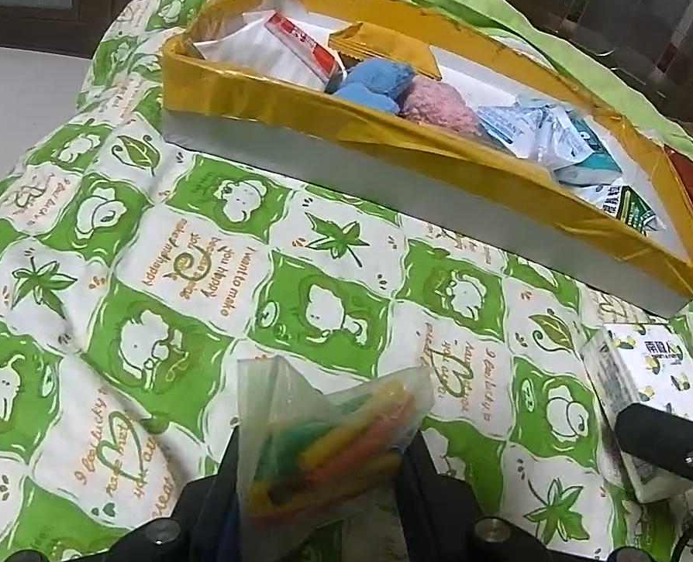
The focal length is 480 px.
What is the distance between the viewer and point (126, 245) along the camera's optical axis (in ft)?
0.50

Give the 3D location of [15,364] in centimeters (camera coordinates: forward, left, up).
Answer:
(11.6, 9.9, -2.4)

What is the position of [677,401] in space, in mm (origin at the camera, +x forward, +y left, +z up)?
(154, -134, -46)

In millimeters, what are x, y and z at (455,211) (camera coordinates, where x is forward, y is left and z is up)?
(204, -48, 31)

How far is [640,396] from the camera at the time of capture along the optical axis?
152 millimetres

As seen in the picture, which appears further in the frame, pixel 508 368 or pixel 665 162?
pixel 665 162

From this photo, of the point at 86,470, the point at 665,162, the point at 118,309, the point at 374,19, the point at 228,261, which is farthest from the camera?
the point at 374,19

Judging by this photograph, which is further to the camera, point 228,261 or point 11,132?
point 11,132

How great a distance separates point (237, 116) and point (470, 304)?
120mm

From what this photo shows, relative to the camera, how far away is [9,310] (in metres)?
0.12

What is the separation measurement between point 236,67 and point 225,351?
108mm

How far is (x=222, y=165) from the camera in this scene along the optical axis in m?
0.20

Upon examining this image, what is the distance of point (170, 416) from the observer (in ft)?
0.40

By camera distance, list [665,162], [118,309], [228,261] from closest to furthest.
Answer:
[118,309] → [228,261] → [665,162]

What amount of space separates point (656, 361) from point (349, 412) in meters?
0.15

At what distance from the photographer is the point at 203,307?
0.15 metres

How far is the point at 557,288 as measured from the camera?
21.1cm

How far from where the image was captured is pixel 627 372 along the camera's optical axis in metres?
0.16

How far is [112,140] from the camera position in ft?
0.60

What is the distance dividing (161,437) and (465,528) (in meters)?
0.08

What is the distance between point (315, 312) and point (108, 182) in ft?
0.32

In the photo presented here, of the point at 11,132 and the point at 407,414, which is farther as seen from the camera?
the point at 11,132

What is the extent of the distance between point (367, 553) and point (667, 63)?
1203 mm
